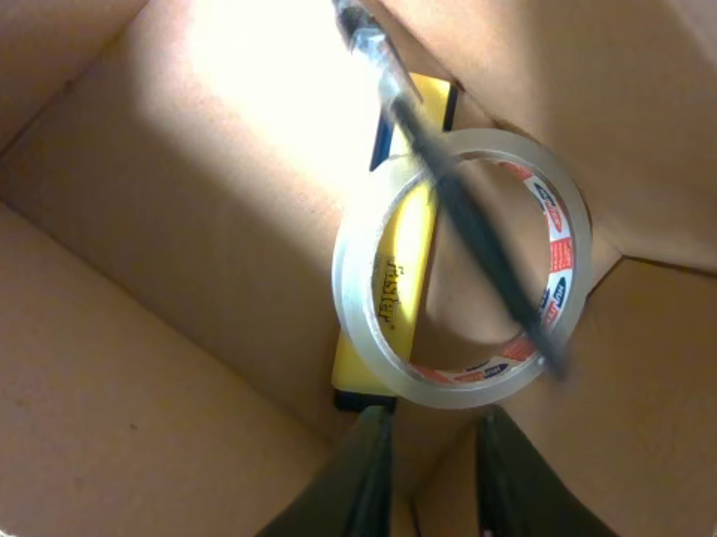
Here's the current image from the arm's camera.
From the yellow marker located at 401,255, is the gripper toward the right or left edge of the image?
right
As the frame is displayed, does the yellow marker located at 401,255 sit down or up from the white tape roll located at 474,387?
up
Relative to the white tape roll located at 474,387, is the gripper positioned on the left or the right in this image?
left
